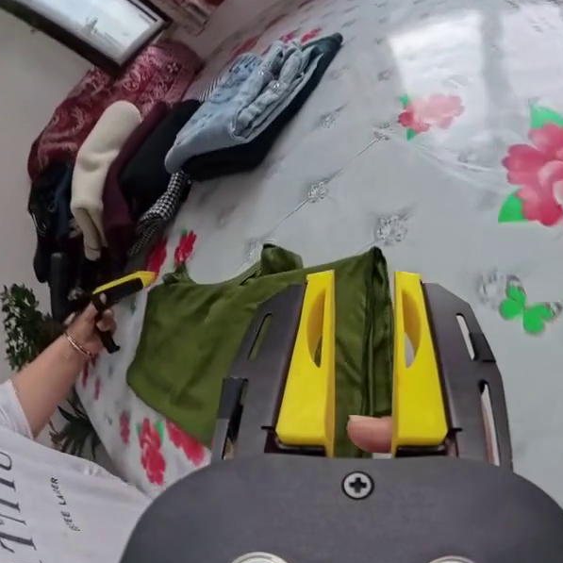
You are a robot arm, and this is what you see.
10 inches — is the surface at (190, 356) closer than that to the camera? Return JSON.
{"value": false}

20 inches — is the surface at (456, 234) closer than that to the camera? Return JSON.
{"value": true}

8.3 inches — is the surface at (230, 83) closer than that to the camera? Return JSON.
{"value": false}

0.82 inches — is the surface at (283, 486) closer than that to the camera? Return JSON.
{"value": false}

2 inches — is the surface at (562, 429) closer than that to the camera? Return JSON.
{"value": false}

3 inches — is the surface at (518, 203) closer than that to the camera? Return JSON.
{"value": false}

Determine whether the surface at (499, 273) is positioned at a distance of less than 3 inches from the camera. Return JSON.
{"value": false}

